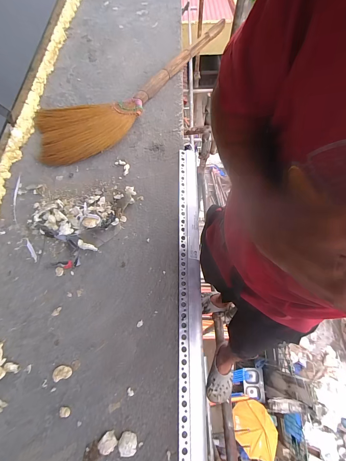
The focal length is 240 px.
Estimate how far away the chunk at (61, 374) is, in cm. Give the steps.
Endpoints: (52, 377), (72, 370)
True size ~ 3.7 cm
Size in the image = sqrt((72 - 52)**2 + (377 - 370)**2) = 21 px
Distance = focal length * true size / size in the image = 240 * 3.7 / 21 = 42.3 cm
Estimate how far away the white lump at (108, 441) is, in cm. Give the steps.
Endpoints: (114, 434), (100, 453)
True size ~ 3.7 cm
Size in the image = sqrt((114 - 100)**2 + (453 - 434)**2) = 24 px
Distance = focal length * true size / size in the image = 240 * 3.7 / 24 = 37.0 cm
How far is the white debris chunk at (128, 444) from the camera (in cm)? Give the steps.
Endpoints: (127, 430), (127, 457)
True size ~ 4.1 cm
Size in the image = 457 - 430 = 27 px
Distance = focal length * true size / size in the image = 240 * 4.1 / 27 = 36.4 cm
